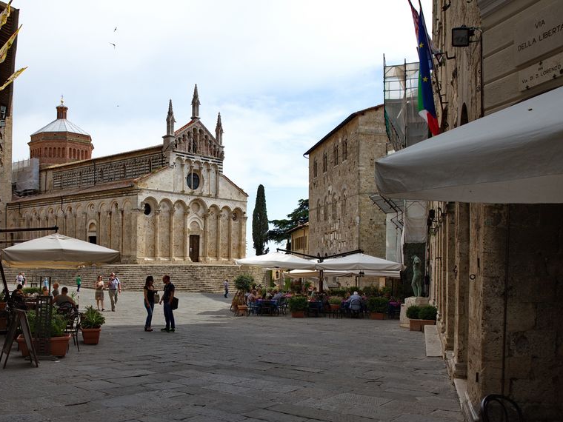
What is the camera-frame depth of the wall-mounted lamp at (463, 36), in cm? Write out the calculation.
Edge pixels: (451, 30), (476, 30)
True size across the line of sight: about 25.0 cm
Size in the image = 476 - 451 = 25 px
Focal length: about 580 px
Distance = focal length * true size / size in the image = 580 * 25.0 / 25 = 580.0 cm
